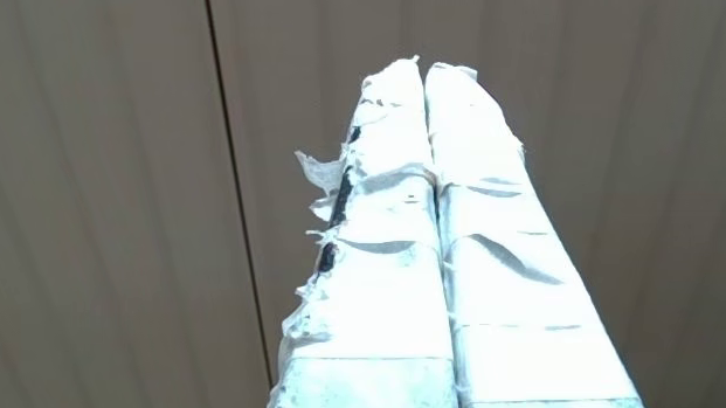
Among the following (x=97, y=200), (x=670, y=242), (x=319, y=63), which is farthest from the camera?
(x=670, y=242)

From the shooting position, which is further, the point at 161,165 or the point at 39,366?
the point at 39,366

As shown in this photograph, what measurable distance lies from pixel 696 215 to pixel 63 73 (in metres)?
0.41

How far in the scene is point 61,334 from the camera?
54.8 cm

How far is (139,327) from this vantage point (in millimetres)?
551

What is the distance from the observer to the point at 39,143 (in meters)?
0.43

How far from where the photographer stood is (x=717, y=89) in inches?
17.65

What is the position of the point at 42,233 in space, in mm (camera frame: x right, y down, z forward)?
(-201, 18, 478)

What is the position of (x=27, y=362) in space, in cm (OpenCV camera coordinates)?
(-24.8, 11.7, 56.8)

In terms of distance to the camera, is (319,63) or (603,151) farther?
(603,151)

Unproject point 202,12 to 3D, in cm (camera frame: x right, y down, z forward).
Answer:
(-8.2, -9.8, 38.0)

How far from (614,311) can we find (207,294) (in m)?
0.30

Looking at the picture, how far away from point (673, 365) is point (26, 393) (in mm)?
522

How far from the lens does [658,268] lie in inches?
21.88

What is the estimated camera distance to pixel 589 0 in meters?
0.40

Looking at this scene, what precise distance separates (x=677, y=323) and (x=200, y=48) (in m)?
0.43

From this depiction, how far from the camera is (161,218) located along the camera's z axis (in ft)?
1.57

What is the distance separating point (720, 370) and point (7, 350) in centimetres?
57.2

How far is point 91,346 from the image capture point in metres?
0.56

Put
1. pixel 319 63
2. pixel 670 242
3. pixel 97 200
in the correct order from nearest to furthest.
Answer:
pixel 319 63
pixel 97 200
pixel 670 242

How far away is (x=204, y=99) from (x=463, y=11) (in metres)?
0.15

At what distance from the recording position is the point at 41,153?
0.43 meters

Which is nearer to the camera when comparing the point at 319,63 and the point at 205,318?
the point at 319,63
